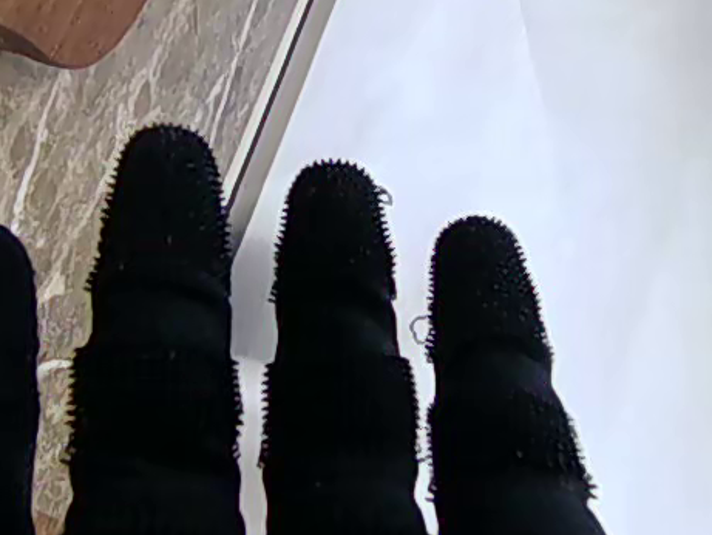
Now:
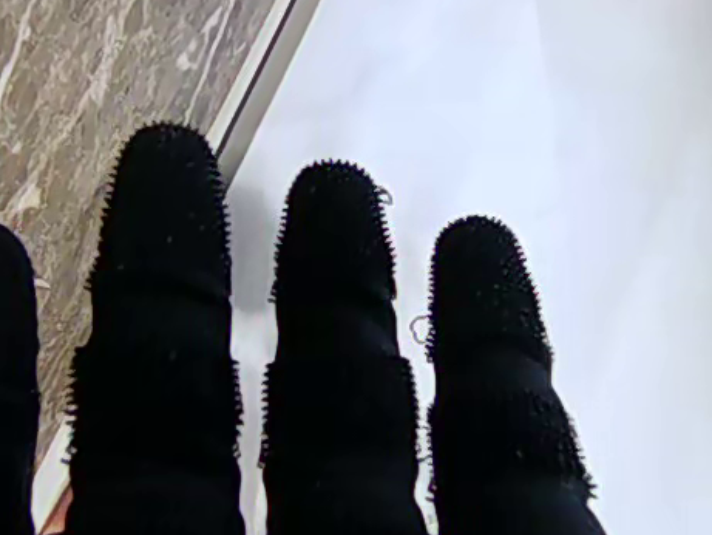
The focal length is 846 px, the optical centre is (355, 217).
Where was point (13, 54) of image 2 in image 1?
[32, 157]
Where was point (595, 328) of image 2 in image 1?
[607, 342]
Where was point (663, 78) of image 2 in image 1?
[658, 101]
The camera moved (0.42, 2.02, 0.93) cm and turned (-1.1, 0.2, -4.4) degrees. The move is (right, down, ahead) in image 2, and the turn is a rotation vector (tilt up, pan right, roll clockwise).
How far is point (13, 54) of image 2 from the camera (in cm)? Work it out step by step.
Same point in image 1: (32, 157)
Lens distortion: small
Corrected for the turn = (32, 157) rotated by (1.1, -0.2, 4.4) degrees = (34, 116)
Parallax in y = 116 - 54 = 62 px
Pixels from centre = 116 - 217 = -101 px
Depth = (focal length * move down - pixels from centre * move ahead) / parallax = (846 * 2.02 - (-101) * 0.93) / 62 = (1708.92 - (-93.93)) / 62 = 1802.85 / 62 = 29.1 cm
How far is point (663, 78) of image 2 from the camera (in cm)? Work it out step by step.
Same point in image 1: (658, 101)
Lens distortion: small
Corrected for the turn = (658, 101) rotated by (1.1, -0.2, 4.4) degrees = (664, 108)
Parallax in y = 108 - 78 = 30 px
Pixels from centre = 108 - 217 = -109 px
Depth = (focal length * move down - pixels from centre * move ahead) / parallax = (846 * 2.02 - (-109) * 0.93) / 30 = (1708.92 - (-101.37)) / 30 = 1810.29 / 30 = 60.3 cm
